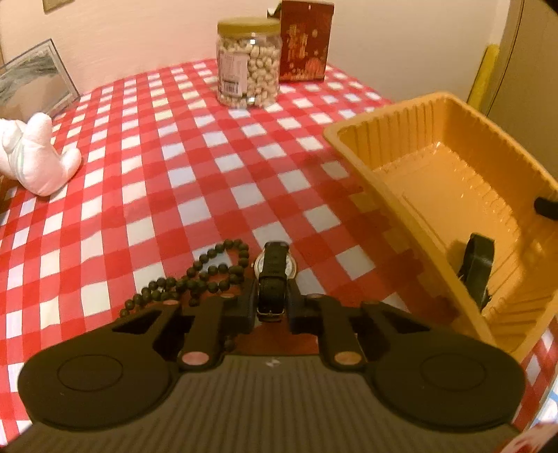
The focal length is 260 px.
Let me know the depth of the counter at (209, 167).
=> Approximately 280 mm.
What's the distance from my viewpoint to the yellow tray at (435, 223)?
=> The camera is 233 mm from the yellow tray at (435, 223).
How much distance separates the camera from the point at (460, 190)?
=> 248 mm, roughly.
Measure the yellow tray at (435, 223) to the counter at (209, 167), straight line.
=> Just about 251 mm.
